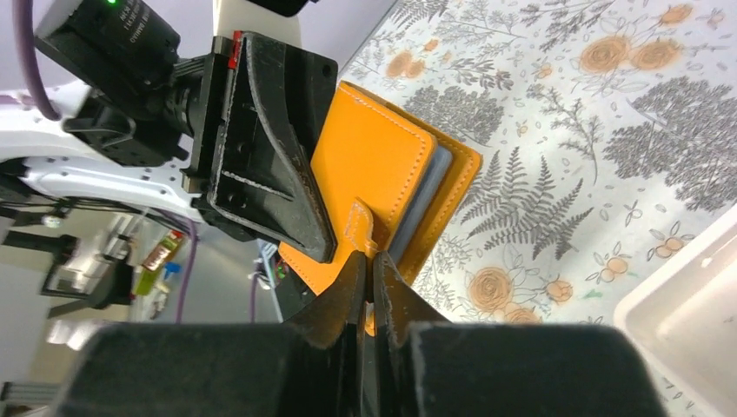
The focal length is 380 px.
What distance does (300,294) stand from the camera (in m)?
0.486

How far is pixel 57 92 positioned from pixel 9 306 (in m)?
2.241

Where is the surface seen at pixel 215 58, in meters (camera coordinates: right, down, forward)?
(-0.084, -0.083, 0.201)

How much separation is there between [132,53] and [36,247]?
131.0cm

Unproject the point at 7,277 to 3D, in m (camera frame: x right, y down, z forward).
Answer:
(-1.863, 0.331, 1.901)

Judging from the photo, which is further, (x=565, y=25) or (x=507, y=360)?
(x=565, y=25)

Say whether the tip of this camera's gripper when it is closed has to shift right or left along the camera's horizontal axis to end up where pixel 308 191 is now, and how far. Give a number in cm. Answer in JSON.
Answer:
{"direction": "left", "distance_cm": 3.1}

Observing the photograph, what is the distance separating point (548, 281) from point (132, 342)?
1.027ft

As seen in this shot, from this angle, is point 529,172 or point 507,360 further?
point 529,172

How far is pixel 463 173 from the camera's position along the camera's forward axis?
155 mm

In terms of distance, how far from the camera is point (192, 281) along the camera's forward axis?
732 millimetres

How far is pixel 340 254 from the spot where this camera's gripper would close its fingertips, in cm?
3.9

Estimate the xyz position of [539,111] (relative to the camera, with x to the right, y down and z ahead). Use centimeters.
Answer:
(16.2, -9.8, 36.1)

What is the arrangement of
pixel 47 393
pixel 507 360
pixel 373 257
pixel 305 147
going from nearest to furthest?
pixel 507 360, pixel 373 257, pixel 305 147, pixel 47 393

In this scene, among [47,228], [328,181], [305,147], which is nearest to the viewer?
[328,181]

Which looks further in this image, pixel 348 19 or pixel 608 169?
pixel 348 19

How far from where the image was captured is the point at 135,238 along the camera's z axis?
1.209m

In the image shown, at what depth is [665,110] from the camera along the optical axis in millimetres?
288

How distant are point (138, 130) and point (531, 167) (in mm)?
330

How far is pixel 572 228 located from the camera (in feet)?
0.986

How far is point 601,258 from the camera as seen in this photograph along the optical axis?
0.279 meters

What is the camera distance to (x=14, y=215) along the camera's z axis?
2.118ft

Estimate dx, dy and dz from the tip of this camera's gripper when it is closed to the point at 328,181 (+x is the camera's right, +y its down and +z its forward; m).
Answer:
(-0.021, -0.034, 0.040)

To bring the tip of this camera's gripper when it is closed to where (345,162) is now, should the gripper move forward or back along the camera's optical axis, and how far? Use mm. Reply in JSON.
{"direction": "forward", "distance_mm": 29}

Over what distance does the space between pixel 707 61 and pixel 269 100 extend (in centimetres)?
32.4

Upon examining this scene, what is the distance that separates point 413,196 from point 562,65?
0.299 meters

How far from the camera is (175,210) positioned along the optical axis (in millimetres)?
444
